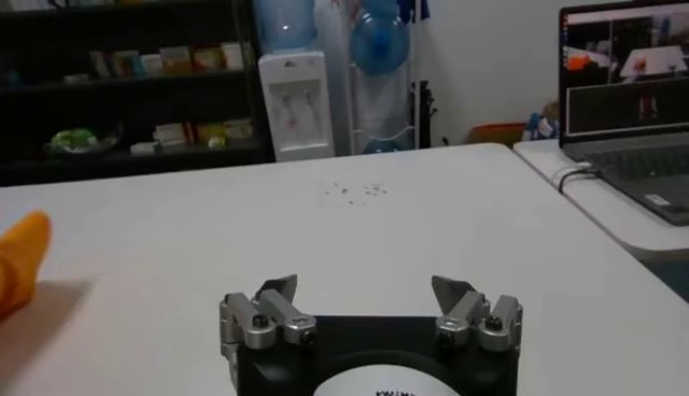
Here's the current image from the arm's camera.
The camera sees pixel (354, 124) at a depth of 209 cm.
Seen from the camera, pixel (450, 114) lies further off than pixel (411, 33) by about 45 cm.
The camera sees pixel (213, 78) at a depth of 193 cm.
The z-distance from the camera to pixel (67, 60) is 187 cm.
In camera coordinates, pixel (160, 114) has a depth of 201 cm.
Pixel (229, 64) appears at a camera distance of 169 cm.
